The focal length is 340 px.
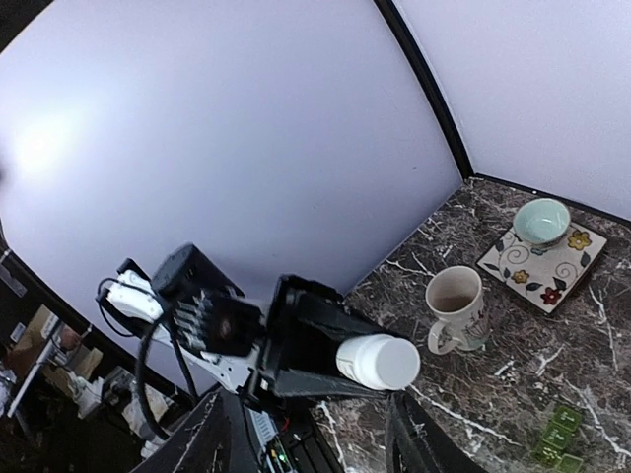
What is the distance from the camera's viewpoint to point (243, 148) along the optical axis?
0.67 metres

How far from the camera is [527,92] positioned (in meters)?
0.53

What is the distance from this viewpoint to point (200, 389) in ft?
2.73

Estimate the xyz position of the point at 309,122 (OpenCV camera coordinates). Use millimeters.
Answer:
(6, -249, 707)

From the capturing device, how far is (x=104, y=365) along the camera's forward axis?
3.912ft

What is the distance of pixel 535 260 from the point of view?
0.55 metres

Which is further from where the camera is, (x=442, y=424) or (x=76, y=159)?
(x=76, y=159)

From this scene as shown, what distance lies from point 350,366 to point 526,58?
2.088ft

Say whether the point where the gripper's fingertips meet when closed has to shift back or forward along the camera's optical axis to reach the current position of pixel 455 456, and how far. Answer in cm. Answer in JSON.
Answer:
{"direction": "back", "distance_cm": 3.7}

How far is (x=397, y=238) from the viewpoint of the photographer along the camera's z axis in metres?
0.89

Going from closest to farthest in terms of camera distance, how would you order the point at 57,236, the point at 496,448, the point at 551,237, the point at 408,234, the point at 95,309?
1. the point at 496,448
2. the point at 551,237
3. the point at 57,236
4. the point at 95,309
5. the point at 408,234

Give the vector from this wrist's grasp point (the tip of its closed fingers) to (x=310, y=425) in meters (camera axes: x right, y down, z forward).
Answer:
(0.007, 0.315, 0.498)

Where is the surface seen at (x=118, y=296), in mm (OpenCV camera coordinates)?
(-279, 87, 446)

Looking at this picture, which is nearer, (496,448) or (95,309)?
(496,448)

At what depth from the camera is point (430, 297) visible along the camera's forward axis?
0.51 m

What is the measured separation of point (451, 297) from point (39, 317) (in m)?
0.95

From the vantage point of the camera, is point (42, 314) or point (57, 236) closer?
point (57, 236)

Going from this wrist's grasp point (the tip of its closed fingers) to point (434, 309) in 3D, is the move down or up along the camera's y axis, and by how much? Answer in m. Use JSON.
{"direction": "down", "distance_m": 0.057}

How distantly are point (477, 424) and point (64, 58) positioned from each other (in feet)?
3.18

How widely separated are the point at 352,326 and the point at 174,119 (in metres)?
0.57

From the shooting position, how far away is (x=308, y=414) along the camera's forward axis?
61.4 cm

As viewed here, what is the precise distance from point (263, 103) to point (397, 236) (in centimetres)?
48.6

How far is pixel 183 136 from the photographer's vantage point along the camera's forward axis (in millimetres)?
621

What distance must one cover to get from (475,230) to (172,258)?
66.6 centimetres

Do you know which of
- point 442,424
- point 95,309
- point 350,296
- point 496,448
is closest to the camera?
point 496,448

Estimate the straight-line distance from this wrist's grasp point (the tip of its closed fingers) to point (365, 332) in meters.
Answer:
0.12

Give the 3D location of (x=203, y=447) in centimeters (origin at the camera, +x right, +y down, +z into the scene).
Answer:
(-2.6, 5.3, 7.1)
